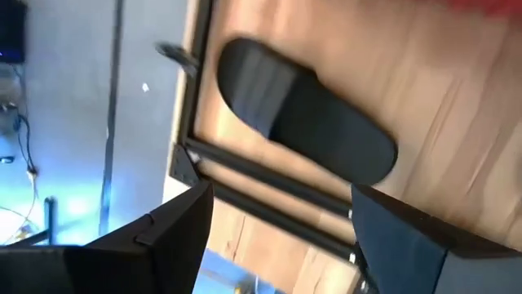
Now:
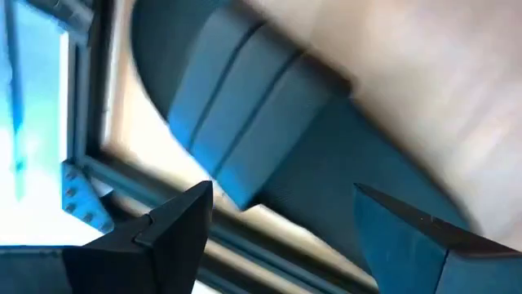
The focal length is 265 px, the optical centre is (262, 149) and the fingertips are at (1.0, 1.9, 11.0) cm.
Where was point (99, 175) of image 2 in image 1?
[192, 148]
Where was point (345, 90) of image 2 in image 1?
[314, 75]
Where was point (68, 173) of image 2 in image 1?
[176, 149]
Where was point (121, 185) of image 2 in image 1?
[204, 151]
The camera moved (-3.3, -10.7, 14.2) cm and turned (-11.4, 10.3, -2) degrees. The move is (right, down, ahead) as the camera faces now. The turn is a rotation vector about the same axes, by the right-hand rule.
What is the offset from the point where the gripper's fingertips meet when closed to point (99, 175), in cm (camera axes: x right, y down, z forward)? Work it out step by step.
Match in image 1: (192, 148)
Lens distortion: small
Without the rotation = (192, 148) rotated by (11.4, -10.3, 2) degrees = (136, 89)
Disparity in y = 89 - 175 = -86 px
Pixels from centre = 89 - 149 = -60 px
Depth = (focal length * move down - pixels from centre * move ahead) / disparity = (265 * (-10.7) - (-60) * 14.2) / (-86) = (-2835.5 - (-852)) / (-86) = -1983.5 / (-86) = 23.1 cm
Right of the camera: about -14.4 cm
Down from the camera: about 2.3 cm
Offset = (right, down, depth) - fingertips = (-14.4, 2.3, 23.1) - (1.0, 1.9, 11.0) = (-15.4, 0.4, 12.1) cm
Is that point where the fingertips would close? no
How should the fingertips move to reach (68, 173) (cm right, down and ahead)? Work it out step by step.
Match in image 1: (176, 149)
Lens distortion: small
Without the rotation = (176, 149) rotated by (11.4, -10.3, 2) degrees = (118, 89)
Disparity in y = 89 - 173 = -84 px
Pixels from centre = 89 - 149 = -60 px
Depth = (focal length * move down - pixels from centre * move ahead) / disparity = (265 * (-10.7) - (-60) * 14.2) / (-84) = (-2835.5 - (-852)) / (-84) = -1983.5 / (-84) = 23.6 cm
Right of the camera: about -17.5 cm
Down from the camera: about 2.2 cm
Offset = (right, down, depth) - fingertips = (-17.5, 2.2, 23.6) - (1.0, 1.9, 11.0) = (-18.5, 0.3, 12.6) cm
Is that point where the fingertips would close? no
